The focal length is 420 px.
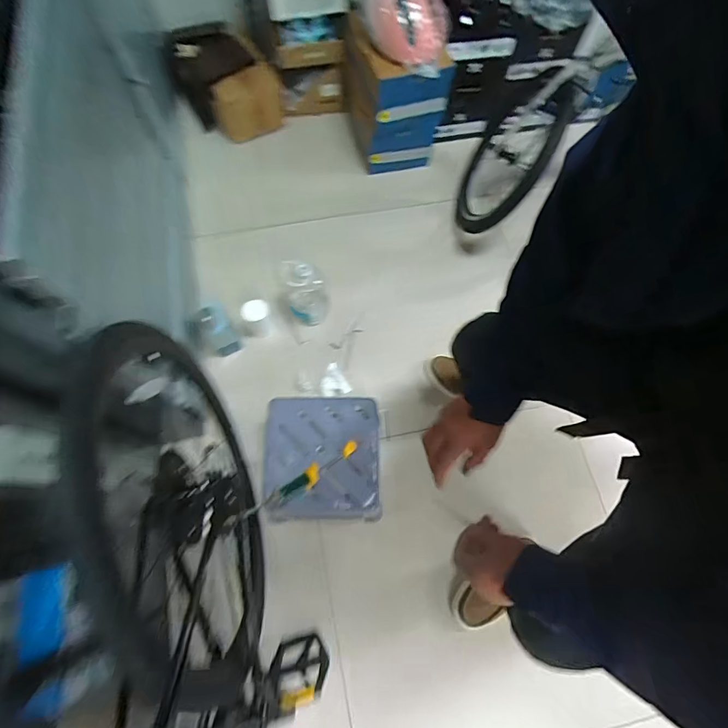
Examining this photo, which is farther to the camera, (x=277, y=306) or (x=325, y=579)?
(x=277, y=306)

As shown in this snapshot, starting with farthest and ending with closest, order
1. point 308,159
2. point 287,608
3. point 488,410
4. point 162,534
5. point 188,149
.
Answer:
point 308,159
point 188,149
point 287,608
point 162,534
point 488,410

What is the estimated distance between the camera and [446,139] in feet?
4.92

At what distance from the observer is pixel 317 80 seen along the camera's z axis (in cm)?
144.9

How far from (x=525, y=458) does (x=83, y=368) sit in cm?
111.5

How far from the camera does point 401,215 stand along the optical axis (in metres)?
1.43

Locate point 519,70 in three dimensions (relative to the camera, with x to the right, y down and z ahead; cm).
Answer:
(47.7, -90.4, 129.1)

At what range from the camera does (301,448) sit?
2.987ft

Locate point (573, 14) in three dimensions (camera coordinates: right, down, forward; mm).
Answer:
(587, -980, 1176)

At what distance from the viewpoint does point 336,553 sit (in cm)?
111.0

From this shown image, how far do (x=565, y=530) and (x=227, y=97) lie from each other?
5.318 feet

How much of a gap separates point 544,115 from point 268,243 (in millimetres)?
846

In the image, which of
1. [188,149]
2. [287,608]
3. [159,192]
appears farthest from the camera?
[188,149]

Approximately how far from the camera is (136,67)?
3.381ft

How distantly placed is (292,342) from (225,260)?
0.32 meters

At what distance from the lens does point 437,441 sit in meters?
0.58

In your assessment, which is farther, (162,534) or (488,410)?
(162,534)

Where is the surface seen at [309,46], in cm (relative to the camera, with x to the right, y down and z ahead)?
(-17.4, -101.9, 134.8)

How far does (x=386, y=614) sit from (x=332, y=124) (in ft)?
5.32

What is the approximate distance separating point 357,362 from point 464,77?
932 mm

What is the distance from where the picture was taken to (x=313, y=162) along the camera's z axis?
5.138 feet

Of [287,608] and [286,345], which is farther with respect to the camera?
[286,345]

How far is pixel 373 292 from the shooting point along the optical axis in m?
1.30
